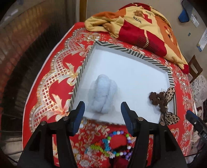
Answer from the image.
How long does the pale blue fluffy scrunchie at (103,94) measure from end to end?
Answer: 76 millimeters
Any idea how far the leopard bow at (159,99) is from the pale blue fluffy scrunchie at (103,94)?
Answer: 179 millimeters
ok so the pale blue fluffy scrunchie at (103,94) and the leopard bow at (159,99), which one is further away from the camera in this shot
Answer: the leopard bow
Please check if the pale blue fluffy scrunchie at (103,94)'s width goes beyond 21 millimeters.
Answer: yes
